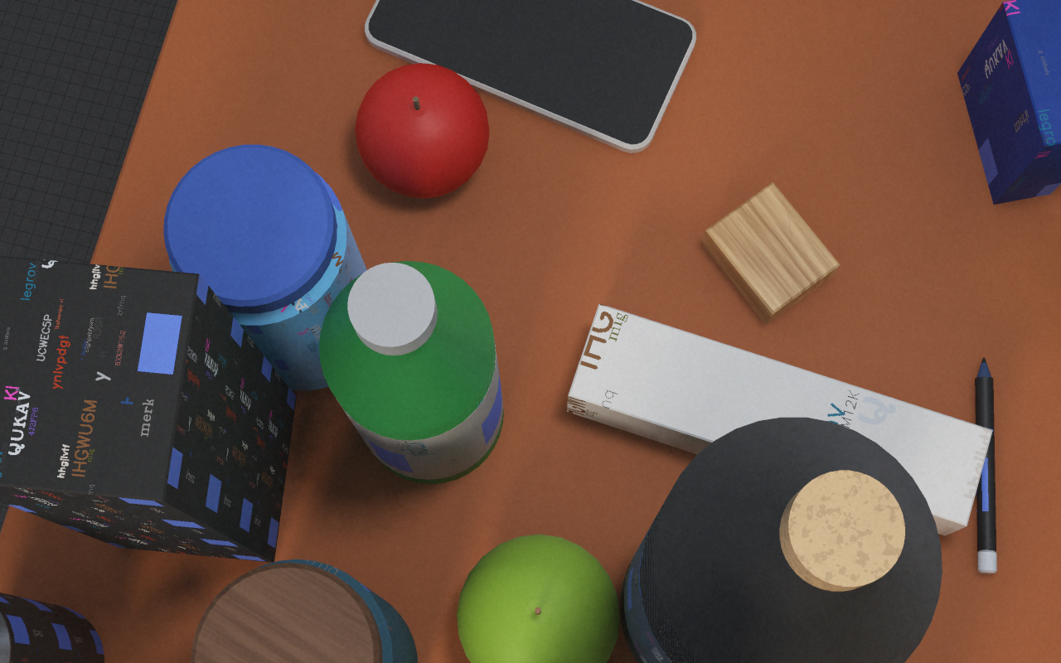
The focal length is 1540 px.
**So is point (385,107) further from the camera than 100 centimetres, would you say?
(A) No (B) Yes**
A

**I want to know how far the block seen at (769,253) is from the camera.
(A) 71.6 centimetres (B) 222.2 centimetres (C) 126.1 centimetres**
A

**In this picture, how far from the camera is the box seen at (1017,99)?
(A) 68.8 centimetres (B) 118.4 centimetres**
A

